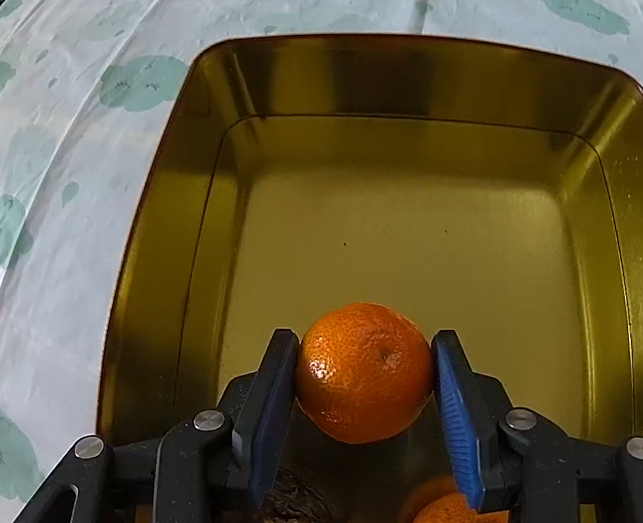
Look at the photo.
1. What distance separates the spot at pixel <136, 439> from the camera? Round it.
That's 4 inches.
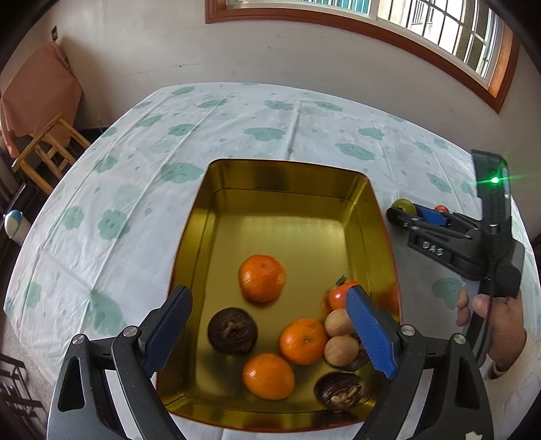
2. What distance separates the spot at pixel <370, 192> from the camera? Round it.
That's 8 inches.
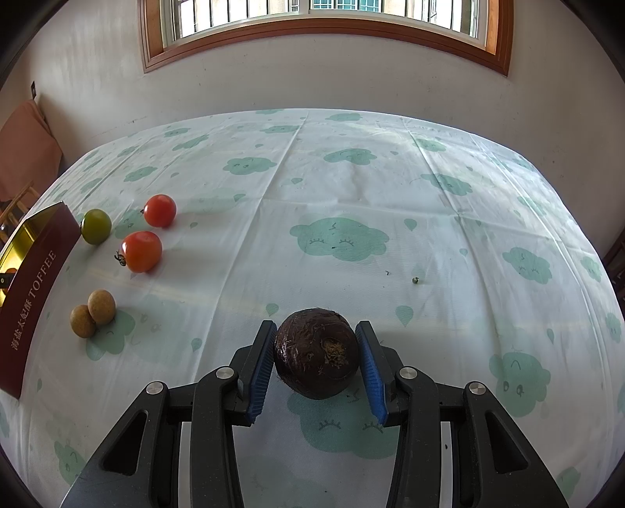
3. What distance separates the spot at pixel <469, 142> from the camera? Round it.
That's 14 inches.
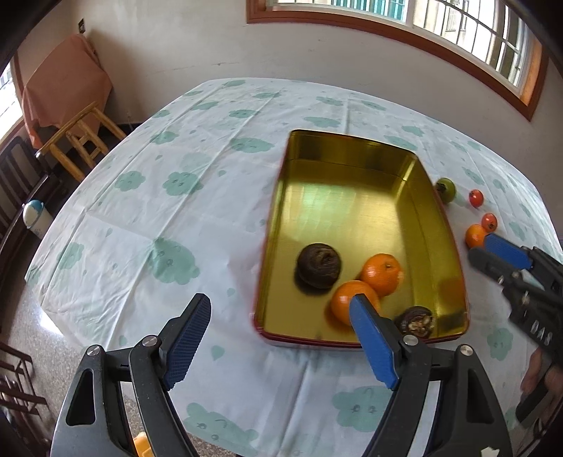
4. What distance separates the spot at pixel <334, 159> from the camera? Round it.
That's 11 inches.
